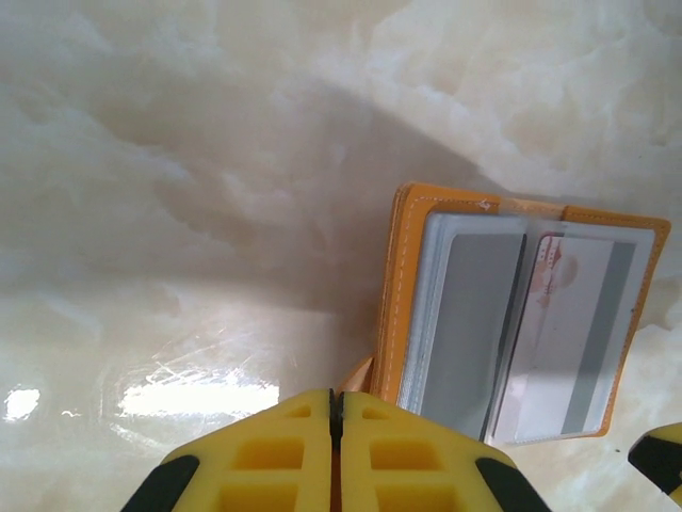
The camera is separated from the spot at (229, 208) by 120 mm.
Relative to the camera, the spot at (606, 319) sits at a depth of 170 mm.
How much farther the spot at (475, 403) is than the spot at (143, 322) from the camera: 23 mm.
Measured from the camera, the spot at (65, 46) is 98 mm away.
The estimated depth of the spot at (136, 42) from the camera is 103 mm.
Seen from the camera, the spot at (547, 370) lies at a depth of 163 mm.
